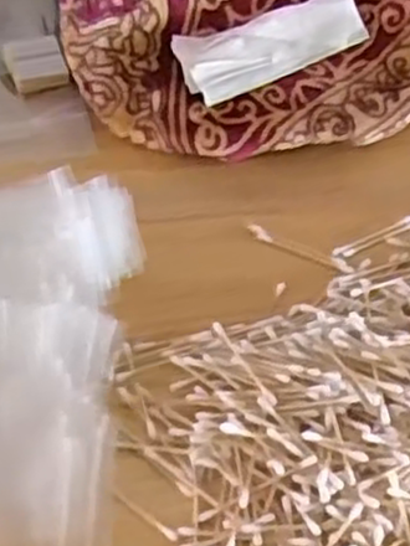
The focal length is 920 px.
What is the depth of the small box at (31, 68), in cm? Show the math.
Endpoints: (7, 71), (63, 56)
Physical span ~ 4.6 cm
Span in the image = sqrt((63 - 7)**2 + (71 - 56)**2) = 58 px
Depth = focal length * physical span / span in the image = 920 * 4.6 / 58 = 73.0 cm
